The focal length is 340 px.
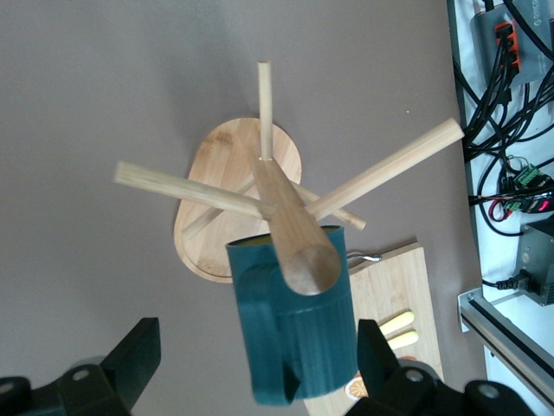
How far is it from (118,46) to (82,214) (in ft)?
0.643

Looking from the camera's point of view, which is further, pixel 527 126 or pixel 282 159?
pixel 527 126

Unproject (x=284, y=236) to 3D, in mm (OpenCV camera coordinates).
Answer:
(2, 11, 149)

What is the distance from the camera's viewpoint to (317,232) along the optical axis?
0.146 m

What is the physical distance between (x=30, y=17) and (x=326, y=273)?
390 millimetres

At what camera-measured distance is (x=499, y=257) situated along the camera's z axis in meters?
0.528

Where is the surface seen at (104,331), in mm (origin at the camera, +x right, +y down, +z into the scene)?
(-242, 165, 460)

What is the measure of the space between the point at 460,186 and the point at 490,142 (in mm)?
69

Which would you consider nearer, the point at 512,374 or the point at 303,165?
the point at 303,165

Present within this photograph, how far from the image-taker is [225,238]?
43.1 centimetres

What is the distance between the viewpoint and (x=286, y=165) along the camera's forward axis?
0.408 meters

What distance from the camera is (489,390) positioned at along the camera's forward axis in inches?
3.74

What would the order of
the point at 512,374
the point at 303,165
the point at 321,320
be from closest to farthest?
the point at 321,320 < the point at 303,165 < the point at 512,374

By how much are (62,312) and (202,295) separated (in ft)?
0.604

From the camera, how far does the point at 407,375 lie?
105mm

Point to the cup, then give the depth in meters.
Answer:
[299, 328], 0.164 meters

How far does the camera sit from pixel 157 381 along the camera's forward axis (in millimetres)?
504

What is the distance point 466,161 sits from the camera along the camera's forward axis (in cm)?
45.4
